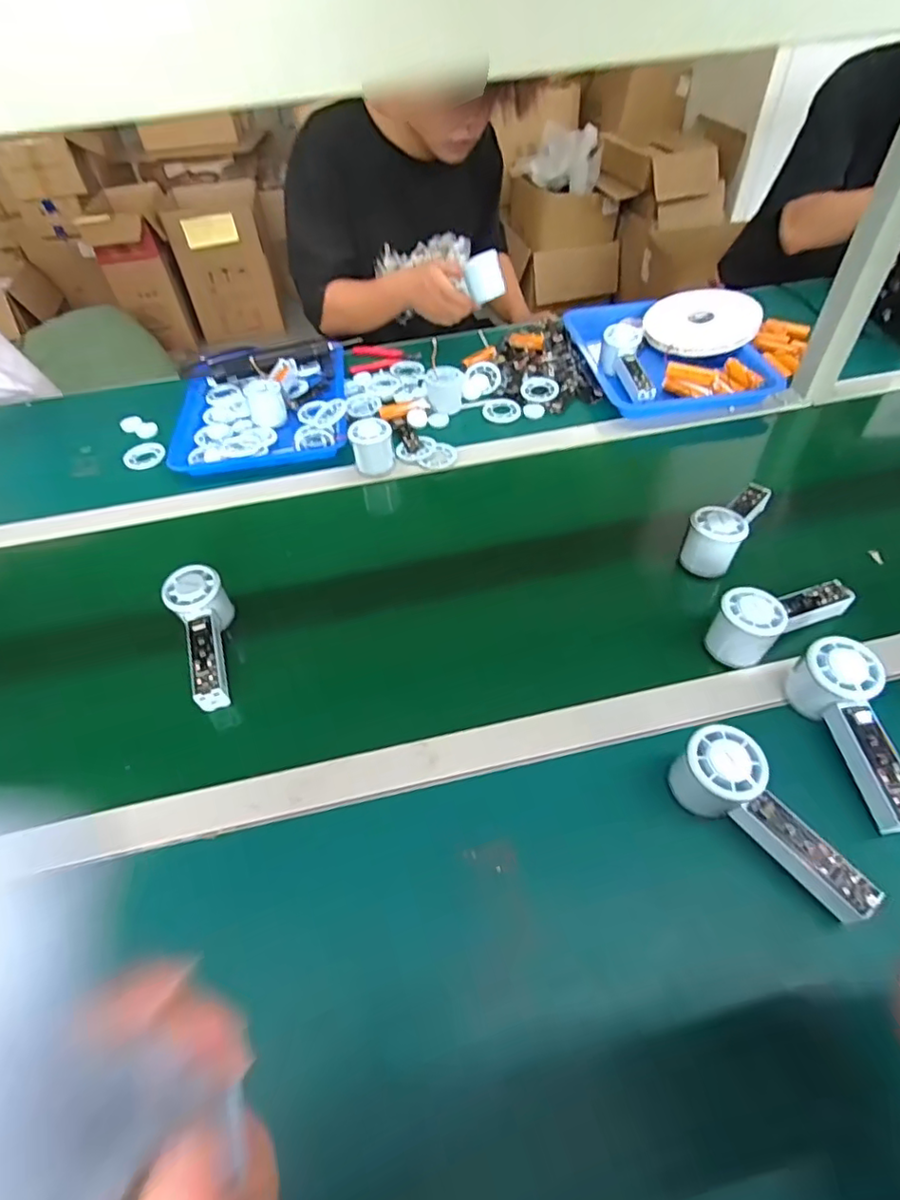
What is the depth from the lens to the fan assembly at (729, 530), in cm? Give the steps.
Edge pixels: (750, 483), (693, 577)
Real span parallel to the image plane ~ 12.7 cm
Apparent span = sqrt((750 - 693)**2 + (577 - 483)**2) = 110 px
Focal length ~ 560 px
Distance from the camera = focal length * real span / apparent span = 560 * 12.7 / 110 = 64.7 cm
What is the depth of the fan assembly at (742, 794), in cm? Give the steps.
Edge pixels: (681, 753), (885, 900)
Real span parallel to the image plane ~ 19.0 cm
Apparent span = sqrt((885 - 681)**2 + (900 - 753)**2) = 251 px
Distance from the camera = focal length * real span / apparent span = 560 * 19.0 / 251 = 42.4 cm
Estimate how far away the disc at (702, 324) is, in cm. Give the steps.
Edge pixels: (642, 322), (763, 322)
Real span parallel to the image plane ~ 20.2 cm
Apparent span = 763 - 642 = 121 px
Distance from the camera = focal length * real span / apparent span = 560 * 20.2 / 121 = 93.5 cm
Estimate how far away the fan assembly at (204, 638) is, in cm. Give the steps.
Edge pixels: (186, 566), (230, 706)
Real span parallel to the image plane ~ 15.3 cm
Apparent span = sqrt((230 - 186)**2 + (706 - 566)**2) = 147 px
Distance from the camera = focal length * real span / apparent span = 560 * 15.3 / 147 = 58.3 cm
